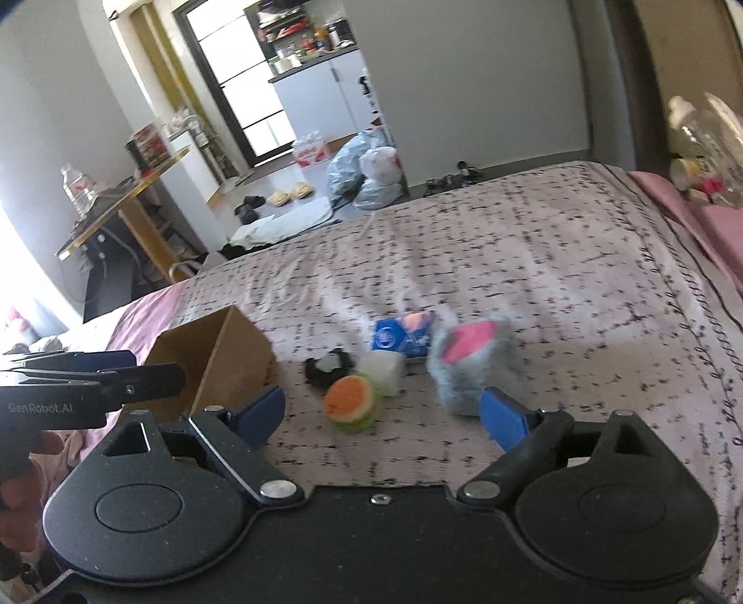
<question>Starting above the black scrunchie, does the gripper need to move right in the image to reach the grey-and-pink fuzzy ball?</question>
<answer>Yes</answer>
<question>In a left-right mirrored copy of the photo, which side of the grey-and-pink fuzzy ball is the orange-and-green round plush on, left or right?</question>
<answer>Right</answer>
